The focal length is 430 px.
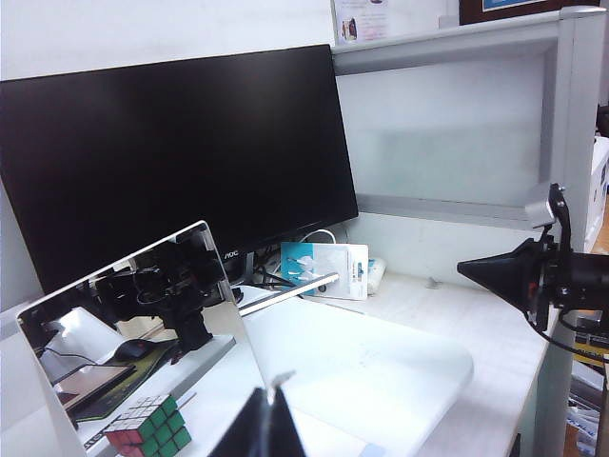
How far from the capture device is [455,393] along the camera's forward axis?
494 mm

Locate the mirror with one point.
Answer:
(95,315)

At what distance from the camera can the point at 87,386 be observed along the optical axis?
15.07 inches

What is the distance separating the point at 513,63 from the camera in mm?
660

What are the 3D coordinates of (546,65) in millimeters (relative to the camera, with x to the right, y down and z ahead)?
(334, -235, 620)

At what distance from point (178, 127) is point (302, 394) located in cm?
41.7

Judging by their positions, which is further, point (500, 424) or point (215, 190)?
point (215, 190)

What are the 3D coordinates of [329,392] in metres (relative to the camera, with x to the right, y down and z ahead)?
(0.020, 0.194, 0.516)

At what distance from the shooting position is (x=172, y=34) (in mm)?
742

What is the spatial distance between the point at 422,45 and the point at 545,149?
0.249 metres

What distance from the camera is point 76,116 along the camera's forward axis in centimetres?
57.7

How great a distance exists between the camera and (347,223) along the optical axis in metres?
0.887

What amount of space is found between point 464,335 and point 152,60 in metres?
0.669

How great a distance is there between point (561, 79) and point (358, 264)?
1.376ft

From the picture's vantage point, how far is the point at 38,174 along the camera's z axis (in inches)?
22.27

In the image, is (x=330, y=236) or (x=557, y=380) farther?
(x=330, y=236)

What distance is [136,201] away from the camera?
2.076 feet

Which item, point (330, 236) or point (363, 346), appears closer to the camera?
point (363, 346)
